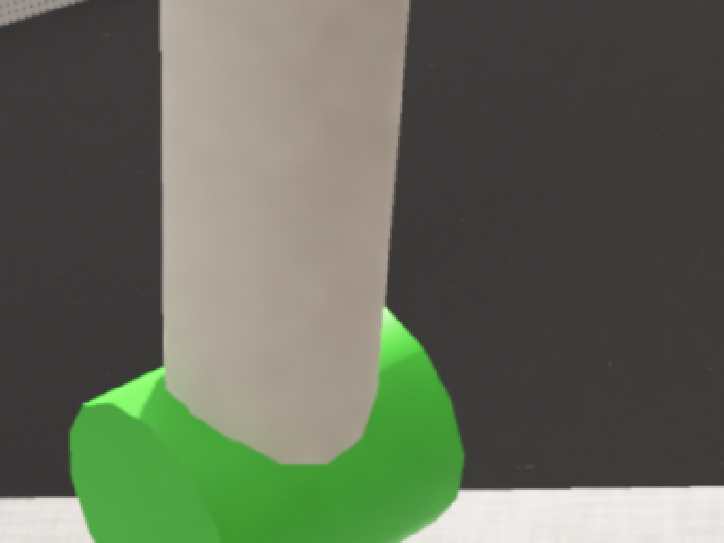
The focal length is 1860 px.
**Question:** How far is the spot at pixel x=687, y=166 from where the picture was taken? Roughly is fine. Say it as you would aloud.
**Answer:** eight feet

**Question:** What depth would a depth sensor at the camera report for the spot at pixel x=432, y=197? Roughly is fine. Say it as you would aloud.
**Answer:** eight feet

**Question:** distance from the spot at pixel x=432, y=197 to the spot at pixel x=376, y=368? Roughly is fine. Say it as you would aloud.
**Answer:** seven feet

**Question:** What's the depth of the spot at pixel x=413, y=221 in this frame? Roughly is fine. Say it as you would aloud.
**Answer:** eight feet

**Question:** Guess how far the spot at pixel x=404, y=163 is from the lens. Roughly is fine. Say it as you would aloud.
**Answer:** nine feet

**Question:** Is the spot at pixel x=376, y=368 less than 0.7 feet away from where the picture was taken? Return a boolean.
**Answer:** false

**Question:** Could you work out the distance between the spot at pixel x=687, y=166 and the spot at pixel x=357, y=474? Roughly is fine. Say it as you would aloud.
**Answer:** seven feet

